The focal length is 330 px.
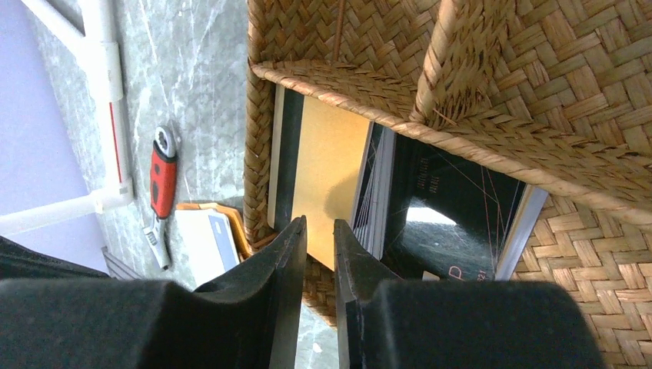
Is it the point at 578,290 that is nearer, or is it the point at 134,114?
the point at 578,290

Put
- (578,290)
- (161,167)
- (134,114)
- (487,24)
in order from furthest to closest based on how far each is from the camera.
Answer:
(134,114) > (161,167) > (578,290) > (487,24)

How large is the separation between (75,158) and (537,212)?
85.4 centimetres

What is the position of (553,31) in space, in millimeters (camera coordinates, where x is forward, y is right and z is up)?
(118, 79, 54)

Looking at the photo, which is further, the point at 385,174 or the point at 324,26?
the point at 324,26

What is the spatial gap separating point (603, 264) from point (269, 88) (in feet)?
0.514

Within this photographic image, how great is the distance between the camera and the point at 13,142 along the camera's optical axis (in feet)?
2.082

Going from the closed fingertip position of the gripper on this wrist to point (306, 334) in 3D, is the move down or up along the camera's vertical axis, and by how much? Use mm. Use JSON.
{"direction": "down", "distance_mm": 112}

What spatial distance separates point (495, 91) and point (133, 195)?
0.510 m

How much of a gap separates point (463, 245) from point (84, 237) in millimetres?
846

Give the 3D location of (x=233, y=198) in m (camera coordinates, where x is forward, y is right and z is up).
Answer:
(0.305, -0.090, -0.014)

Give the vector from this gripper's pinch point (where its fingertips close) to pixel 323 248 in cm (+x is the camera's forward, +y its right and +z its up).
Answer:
(1.6, 0.1, -1.4)

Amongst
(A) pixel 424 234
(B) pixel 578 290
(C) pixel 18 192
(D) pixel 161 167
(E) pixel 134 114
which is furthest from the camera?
(C) pixel 18 192

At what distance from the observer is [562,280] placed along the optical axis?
0.139 m

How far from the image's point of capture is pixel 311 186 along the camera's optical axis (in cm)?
15.8

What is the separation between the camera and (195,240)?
0.392 m

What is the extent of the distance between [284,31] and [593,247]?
0.158m

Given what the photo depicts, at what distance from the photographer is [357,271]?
0.277 feet

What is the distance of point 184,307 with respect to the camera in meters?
0.037

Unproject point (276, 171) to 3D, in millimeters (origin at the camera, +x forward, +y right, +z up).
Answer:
(171, -28, 6)

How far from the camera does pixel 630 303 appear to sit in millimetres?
126

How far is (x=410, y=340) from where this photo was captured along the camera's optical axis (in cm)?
3.0

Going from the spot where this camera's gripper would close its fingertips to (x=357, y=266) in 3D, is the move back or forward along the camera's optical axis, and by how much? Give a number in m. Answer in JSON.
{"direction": "back", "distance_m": 0.060}

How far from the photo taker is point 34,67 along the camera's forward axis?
647mm

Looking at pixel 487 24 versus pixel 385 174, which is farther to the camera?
pixel 385 174

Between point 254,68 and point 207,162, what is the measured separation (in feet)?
0.645

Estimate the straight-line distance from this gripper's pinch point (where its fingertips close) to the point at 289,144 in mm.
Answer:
41
